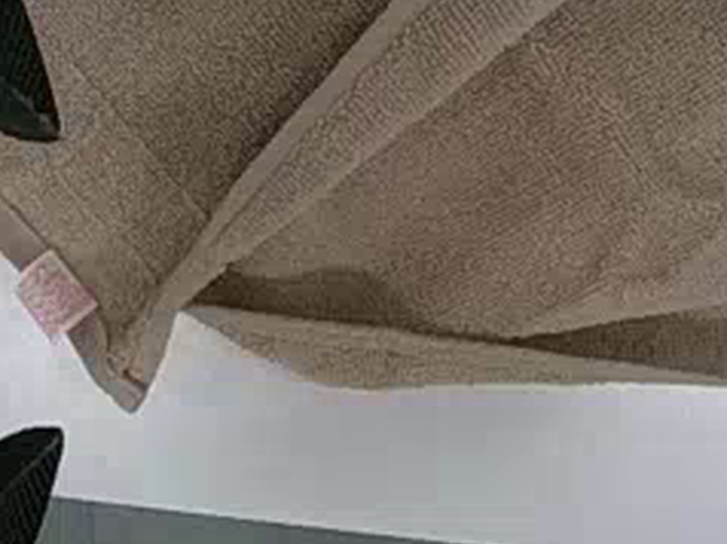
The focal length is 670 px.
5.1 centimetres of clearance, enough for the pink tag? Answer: yes
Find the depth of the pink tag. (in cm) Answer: Somewhere near 24 centimetres.
